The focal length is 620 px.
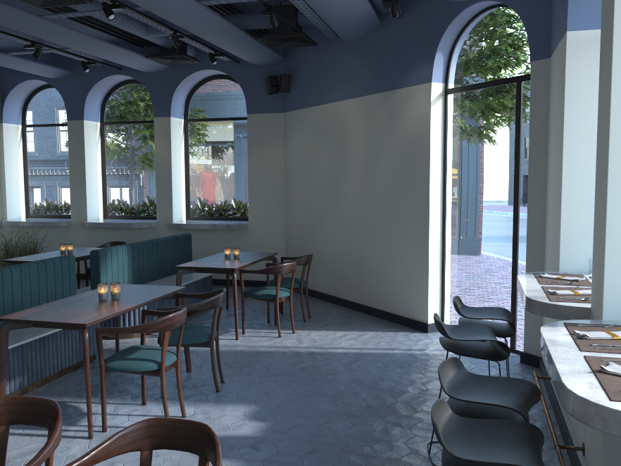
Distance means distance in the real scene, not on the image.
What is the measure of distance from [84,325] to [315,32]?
5.85m

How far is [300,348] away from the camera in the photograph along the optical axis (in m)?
6.18

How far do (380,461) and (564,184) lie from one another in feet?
7.58

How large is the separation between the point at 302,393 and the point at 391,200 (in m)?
3.05

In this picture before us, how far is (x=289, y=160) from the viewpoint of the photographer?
30.7ft

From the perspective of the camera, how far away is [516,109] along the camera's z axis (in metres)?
5.87

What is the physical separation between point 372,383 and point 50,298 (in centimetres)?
302

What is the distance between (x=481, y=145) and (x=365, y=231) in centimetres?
198

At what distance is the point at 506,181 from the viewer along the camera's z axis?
19.8 feet

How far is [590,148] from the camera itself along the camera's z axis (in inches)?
173

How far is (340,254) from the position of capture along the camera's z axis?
8259 mm

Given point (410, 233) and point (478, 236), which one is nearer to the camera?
point (478, 236)

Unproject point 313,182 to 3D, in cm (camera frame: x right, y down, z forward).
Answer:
(4, -71, 878)

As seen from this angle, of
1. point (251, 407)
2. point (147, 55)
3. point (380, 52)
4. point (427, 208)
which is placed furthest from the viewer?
point (147, 55)

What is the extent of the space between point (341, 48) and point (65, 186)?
589 centimetres

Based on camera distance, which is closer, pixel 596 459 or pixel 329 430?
pixel 596 459

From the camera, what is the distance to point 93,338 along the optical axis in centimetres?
569

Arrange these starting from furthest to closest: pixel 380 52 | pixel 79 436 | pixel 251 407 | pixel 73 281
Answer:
pixel 380 52 → pixel 73 281 → pixel 251 407 → pixel 79 436

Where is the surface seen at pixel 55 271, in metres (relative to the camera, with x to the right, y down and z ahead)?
(-2.37, 0.36, 5.78)

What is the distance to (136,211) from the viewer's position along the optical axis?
1077 cm

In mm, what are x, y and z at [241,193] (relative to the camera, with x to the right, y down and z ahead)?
(-1141, -642, 10253)

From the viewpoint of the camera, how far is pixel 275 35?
299 inches

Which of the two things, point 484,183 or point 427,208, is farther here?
point 427,208
